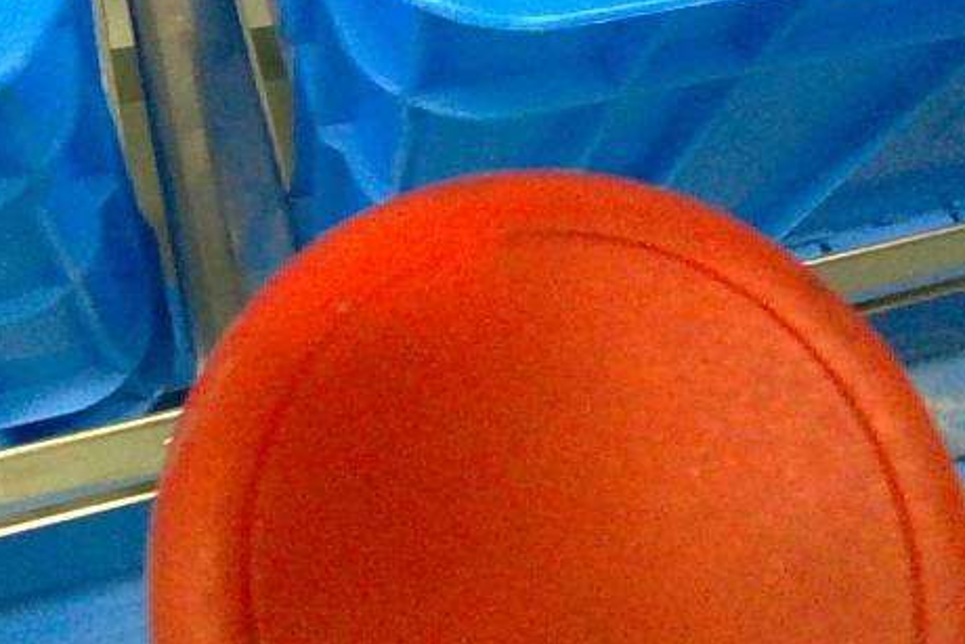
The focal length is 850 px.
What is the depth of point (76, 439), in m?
0.232
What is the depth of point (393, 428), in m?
0.070
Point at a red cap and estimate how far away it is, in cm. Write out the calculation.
Pixel: (542, 468)
Edges: (173, 460), (949, 460)
Span in pixels = 949 - 173 = 776 px
True span ~ 6.4 cm
Depth = focal length * true span / span in pixels = 850 * 6.4 / 776 = 7.0 cm
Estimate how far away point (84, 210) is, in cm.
17.2
